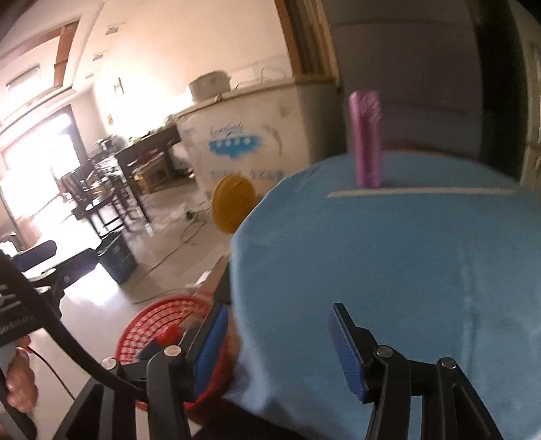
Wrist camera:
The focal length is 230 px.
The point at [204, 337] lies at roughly 83 mm from the camera.
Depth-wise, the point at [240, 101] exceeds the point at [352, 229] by 744 mm.
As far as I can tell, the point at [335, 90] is 1134 mm from the camera.
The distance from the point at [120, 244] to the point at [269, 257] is 1421 mm.
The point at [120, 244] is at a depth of 1315 mm.
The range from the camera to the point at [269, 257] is 328 mm.
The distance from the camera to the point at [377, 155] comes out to 399 mm.
